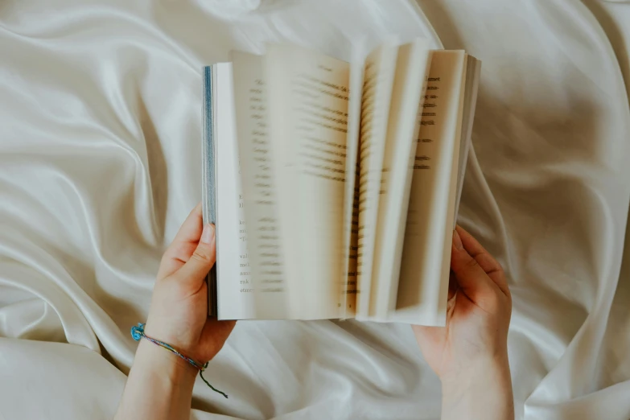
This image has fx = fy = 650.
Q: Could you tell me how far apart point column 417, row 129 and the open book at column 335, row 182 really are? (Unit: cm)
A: 7.4 centimeters
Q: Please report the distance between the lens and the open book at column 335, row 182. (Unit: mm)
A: 505 millimeters
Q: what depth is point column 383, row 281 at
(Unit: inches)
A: 19.9 inches
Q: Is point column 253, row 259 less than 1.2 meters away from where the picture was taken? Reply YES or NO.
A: YES
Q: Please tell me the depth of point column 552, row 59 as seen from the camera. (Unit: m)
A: 0.697 meters
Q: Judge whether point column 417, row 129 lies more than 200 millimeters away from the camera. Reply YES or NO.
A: YES
